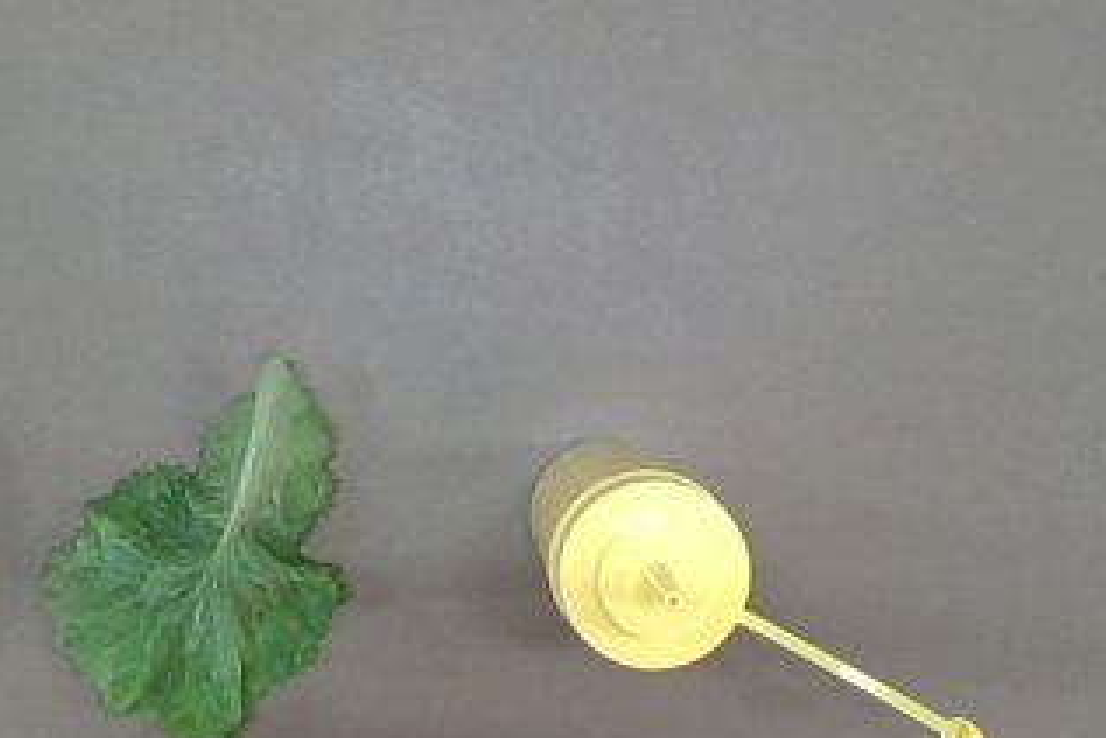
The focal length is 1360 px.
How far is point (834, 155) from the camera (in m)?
0.583
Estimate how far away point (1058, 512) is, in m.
0.593
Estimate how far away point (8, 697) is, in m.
0.604
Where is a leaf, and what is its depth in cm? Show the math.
Position in the image: (190, 603)
Edges: (86, 676), (333, 481)
Size in the image = √((333 − 86)² + (676 − 481)²) = 315 px
Physical size ≈ 13.9 cm
Depth = focal length × physical size / size in the image = 1360 × 13.9 / 315 = 60.0 cm
